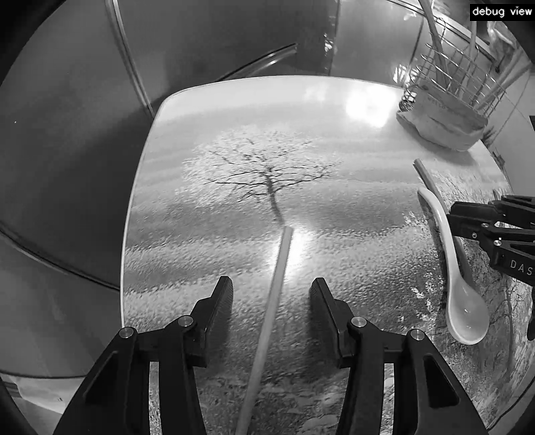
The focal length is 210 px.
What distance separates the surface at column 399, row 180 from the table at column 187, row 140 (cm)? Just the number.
21.6

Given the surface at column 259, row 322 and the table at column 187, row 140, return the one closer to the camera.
surface at column 259, row 322

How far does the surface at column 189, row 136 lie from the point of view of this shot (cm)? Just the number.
19.0

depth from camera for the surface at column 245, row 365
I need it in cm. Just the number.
10.5

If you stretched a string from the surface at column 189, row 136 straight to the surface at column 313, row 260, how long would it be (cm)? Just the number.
17.4

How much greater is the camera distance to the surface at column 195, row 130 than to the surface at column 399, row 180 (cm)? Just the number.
2.7

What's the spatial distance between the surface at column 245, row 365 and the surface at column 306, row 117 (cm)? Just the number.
23.4

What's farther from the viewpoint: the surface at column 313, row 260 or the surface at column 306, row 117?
surface at column 306, row 117

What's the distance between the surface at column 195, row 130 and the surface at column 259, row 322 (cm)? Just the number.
19.6

